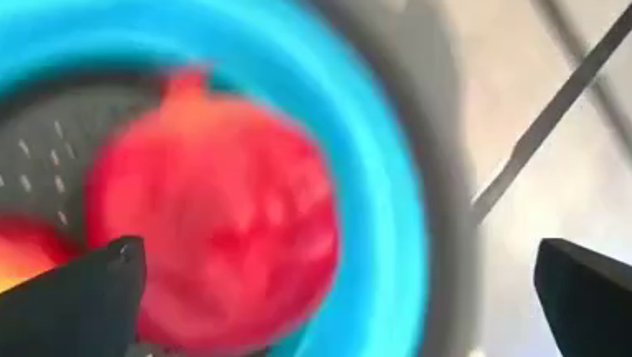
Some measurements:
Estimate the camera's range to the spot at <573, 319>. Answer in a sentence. The spot at <573, 319> sits about 97 mm away.
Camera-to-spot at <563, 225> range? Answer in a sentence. It's 1778 mm away.
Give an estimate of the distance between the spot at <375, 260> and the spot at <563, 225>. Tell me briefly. Just about 1780 mm.
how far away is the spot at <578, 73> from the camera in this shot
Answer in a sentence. The camera is 1839 mm from the spot at <578, 73>.
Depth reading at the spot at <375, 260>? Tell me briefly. 183 mm or so.
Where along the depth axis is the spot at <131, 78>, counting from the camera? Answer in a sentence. I'd say 192 mm.
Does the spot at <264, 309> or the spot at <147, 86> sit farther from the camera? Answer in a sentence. It would be the spot at <147, 86>.
